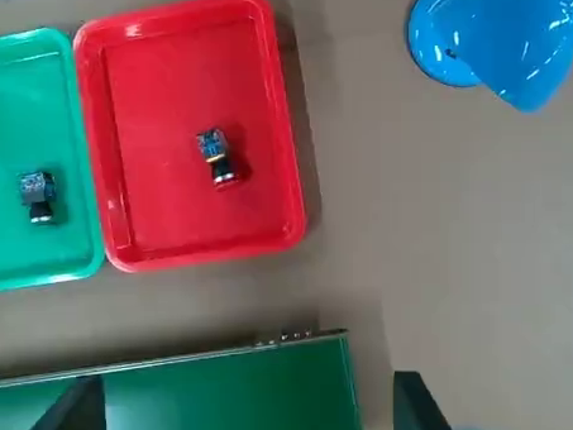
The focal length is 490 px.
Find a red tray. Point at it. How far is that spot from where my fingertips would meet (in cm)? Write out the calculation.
Where the fingertips would meet: pixel (253, 374), depth ~ 15.6 cm
Red tray: pixel (170, 73), depth ~ 65.0 cm
Ahead = object depth - fingertip depth = 65.0 - 15.6 = 49.4 cm
Right of the fingertips ~ -13.8 cm
Down from the fingertips ~ -22.7 cm
Distance = sqrt(ahead**2 + right**2 + down**2) = sqrt(49.4**2 + (-13.8)**2 + (-22.7)**2) = 56.1 cm
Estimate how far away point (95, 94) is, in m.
0.642
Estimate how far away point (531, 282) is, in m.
0.618
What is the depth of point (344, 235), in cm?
63.7
